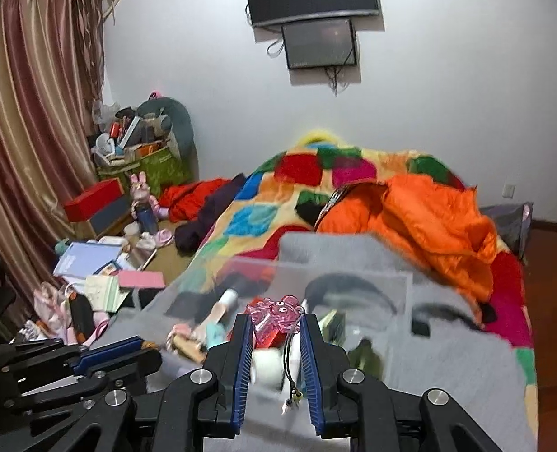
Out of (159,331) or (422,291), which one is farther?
(422,291)

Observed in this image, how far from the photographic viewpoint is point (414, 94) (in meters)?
1.363

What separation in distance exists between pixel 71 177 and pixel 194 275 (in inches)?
71.35

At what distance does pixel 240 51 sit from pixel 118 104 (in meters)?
1.154

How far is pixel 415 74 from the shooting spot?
129.7cm

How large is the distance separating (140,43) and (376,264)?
2.222m

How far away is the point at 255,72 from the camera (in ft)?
5.171

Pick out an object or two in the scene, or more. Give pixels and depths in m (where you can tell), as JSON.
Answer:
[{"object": "box", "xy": [368, 285], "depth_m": 0.277}, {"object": "pink transparent charm", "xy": [278, 319]}]

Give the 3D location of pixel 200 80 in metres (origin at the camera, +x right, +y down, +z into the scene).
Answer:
(-0.522, -1.014, 1.677)

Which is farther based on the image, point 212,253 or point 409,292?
point 212,253

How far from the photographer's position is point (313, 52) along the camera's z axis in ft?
4.426

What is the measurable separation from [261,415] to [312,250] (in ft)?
0.911

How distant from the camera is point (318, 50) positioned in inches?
52.54

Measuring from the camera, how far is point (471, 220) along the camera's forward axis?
48.9cm

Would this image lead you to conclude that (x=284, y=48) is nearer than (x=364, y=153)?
No

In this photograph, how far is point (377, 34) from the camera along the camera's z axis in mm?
1240

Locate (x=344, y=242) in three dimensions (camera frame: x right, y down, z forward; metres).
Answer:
(0.112, 0.027, 0.461)

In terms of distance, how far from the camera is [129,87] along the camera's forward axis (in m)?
1.800
